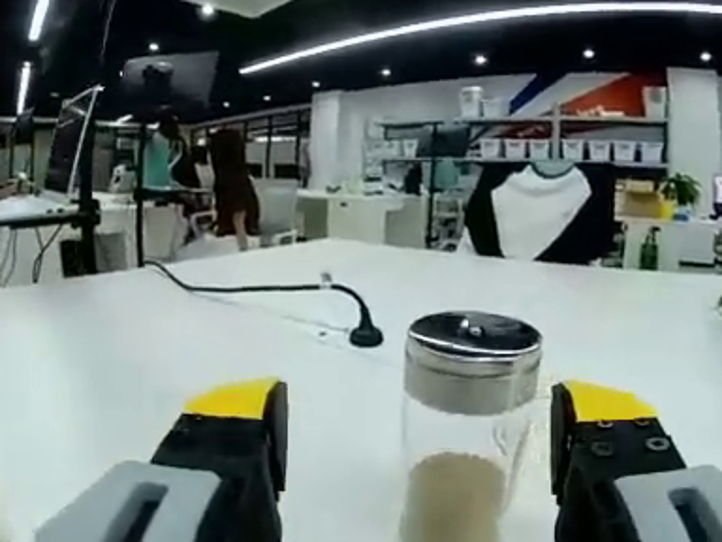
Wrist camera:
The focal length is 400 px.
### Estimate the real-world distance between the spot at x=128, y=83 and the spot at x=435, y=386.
The distance is about 7.3ft.

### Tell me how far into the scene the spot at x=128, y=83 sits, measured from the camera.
Roughly 5.5ft.

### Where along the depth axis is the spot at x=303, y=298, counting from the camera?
It's about 2.0ft away.

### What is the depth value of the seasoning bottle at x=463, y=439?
It's about 0.4ft away.

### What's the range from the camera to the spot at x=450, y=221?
The camera is 15.5ft from the spot at x=450, y=221.

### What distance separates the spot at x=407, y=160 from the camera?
The depth is 17.0ft.

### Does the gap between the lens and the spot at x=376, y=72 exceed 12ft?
yes

